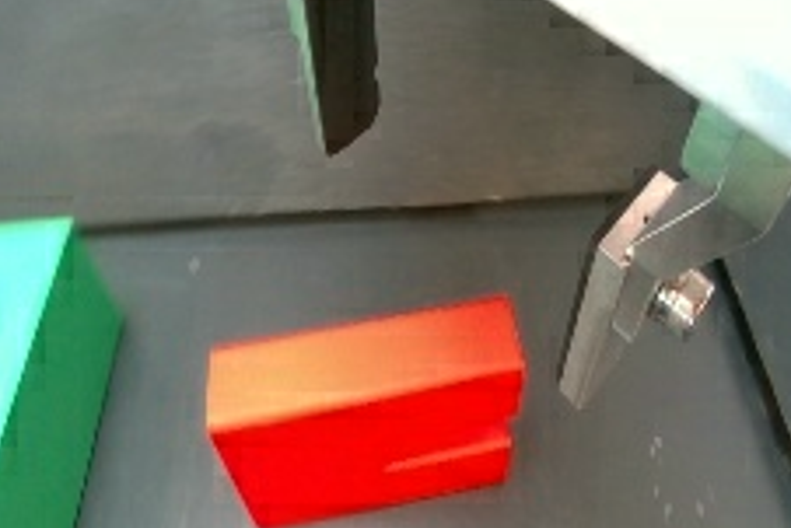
What's the range from the camera to the red block? Report lengths in metres. Number only.
0.176
Would the red block make it through a 0.04 m-wide passage? (yes/no)
no
how long the red block in real life
Report lengths in metres. Number only.
0.099
